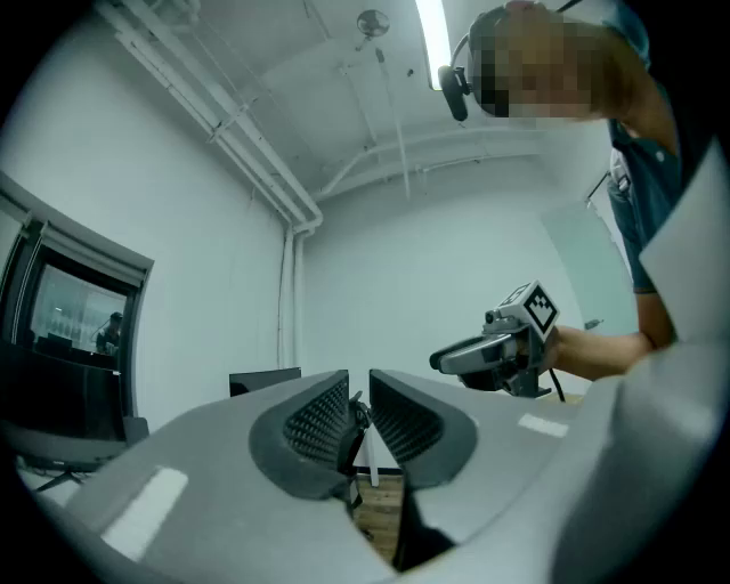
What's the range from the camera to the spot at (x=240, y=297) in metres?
1.2
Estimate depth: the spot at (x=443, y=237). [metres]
1.7
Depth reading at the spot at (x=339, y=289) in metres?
1.8
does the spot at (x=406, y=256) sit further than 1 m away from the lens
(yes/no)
yes
